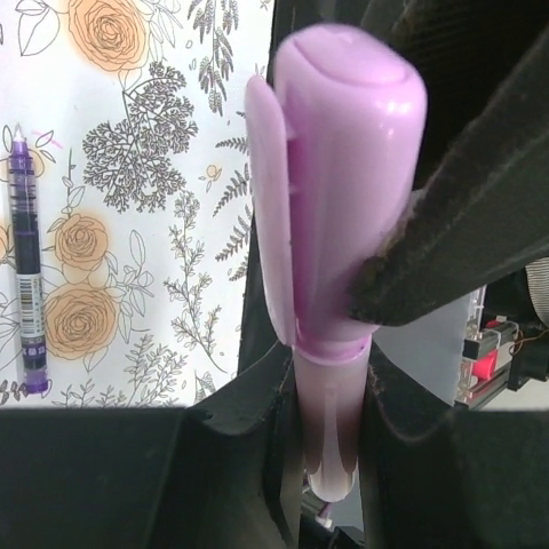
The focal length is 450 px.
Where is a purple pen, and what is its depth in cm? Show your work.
Pixel: (24, 206)
Opposite edges: (18, 126), (35, 393)
Span in the image = √((35 − 18)² + (393 − 126)²) = 268 px
Physical span ≈ 12.3 cm
Distance from the camera = focal length × physical span ÷ span in the image = 450 × 12.3 ÷ 268 = 20.7 cm
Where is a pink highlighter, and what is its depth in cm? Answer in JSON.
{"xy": [336, 130], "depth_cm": 5.1}
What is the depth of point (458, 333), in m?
0.725
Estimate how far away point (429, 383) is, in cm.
66.4
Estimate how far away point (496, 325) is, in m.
0.901
